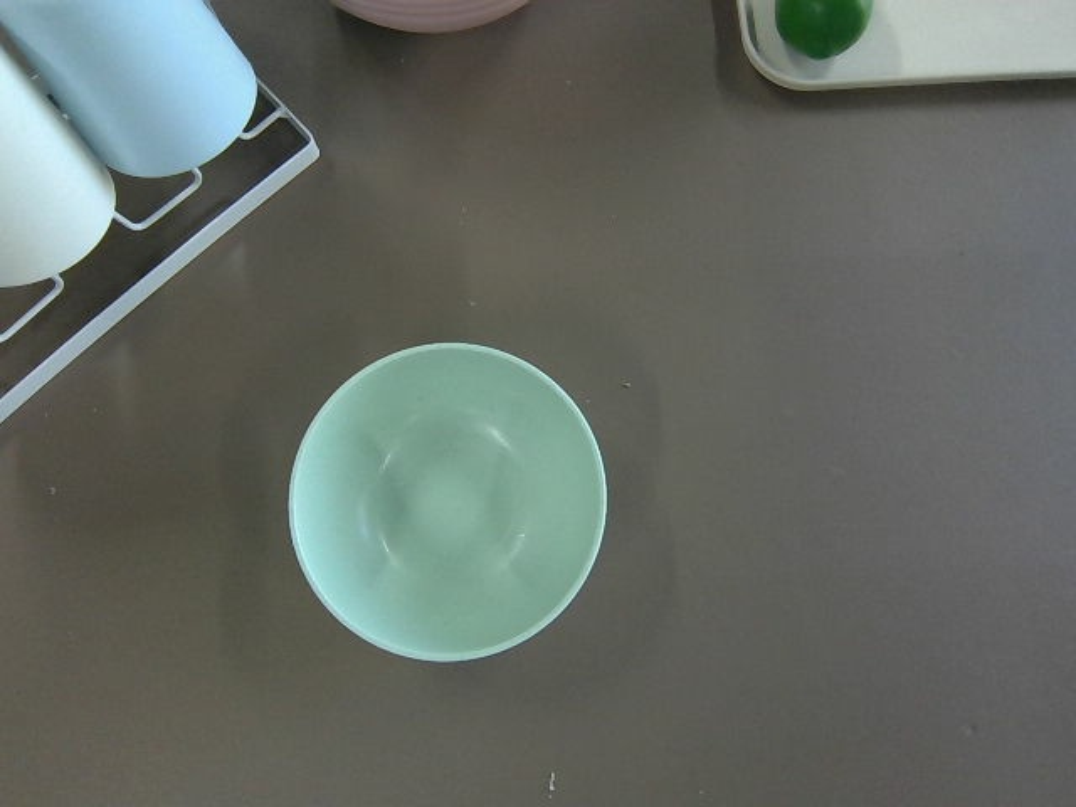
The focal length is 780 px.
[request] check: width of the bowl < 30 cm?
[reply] yes
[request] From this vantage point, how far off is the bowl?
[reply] roughly 36.8 cm
